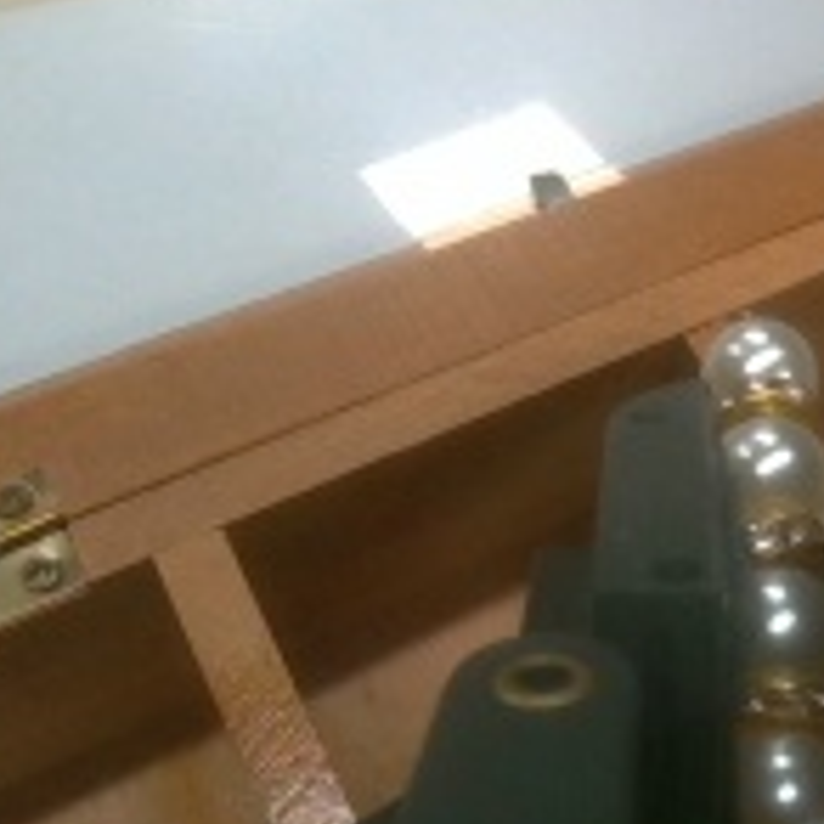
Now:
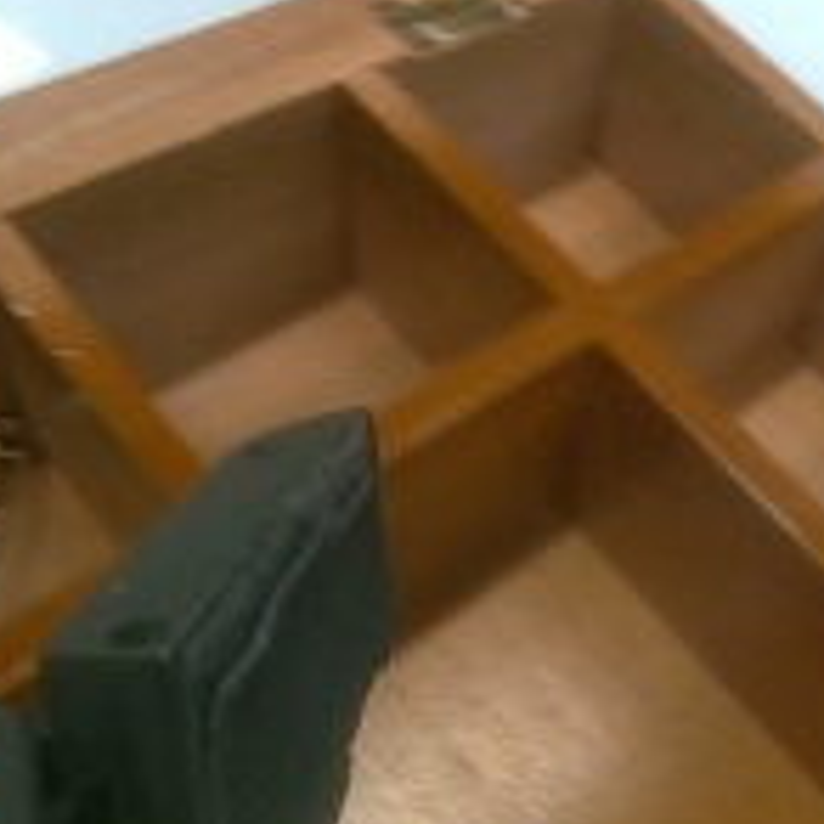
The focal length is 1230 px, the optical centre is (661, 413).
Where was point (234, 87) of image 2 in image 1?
out of view
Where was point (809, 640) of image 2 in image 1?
out of view
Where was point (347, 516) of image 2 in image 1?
on the gripper
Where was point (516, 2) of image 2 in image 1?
out of view
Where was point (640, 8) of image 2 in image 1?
out of view
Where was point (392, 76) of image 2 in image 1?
out of view
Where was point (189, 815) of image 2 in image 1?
on the gripper
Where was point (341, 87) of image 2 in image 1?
out of view
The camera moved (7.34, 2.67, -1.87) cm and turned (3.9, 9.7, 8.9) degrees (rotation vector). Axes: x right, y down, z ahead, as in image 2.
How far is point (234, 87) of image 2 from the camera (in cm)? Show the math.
Same point in image 1: out of view, so can't triangulate
Depth ≈ 19.5 cm
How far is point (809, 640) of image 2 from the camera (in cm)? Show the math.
Same point in image 1: out of view, so can't triangulate
Depth ≈ 18.1 cm
